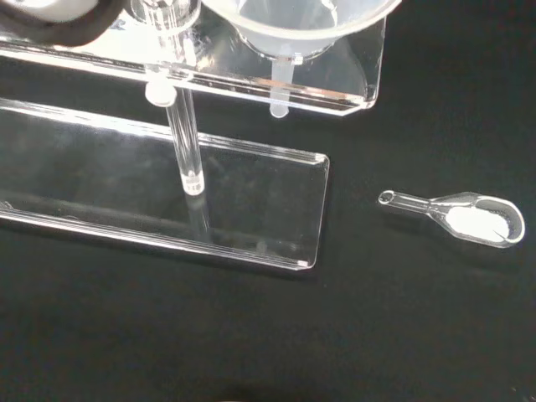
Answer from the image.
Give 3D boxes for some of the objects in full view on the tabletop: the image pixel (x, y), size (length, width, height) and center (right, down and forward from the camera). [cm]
clear glass scoop: [491, 221], [10.5, 3.2, 1.8], [13.8, 1.0, 38.6] cm

